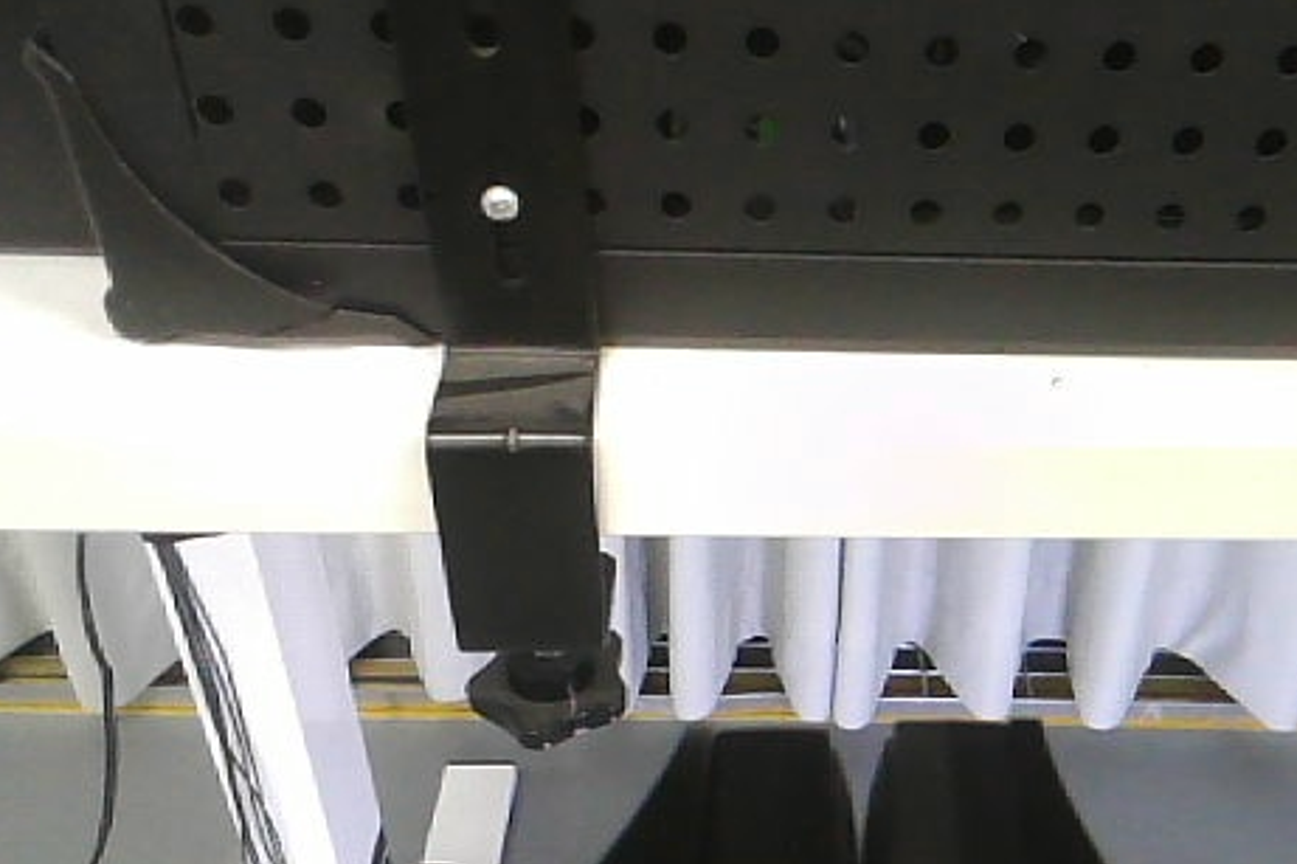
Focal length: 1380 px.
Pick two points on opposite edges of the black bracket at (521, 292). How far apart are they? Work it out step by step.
Physical size ≈ 2.8 cm
Edge pixels: (446, 300), (594, 285)
Size in pixels = √((594 - 446)² + (300 - 285)²) = 149 px
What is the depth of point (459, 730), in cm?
130.9
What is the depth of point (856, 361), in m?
0.283
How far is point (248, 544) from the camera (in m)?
0.612
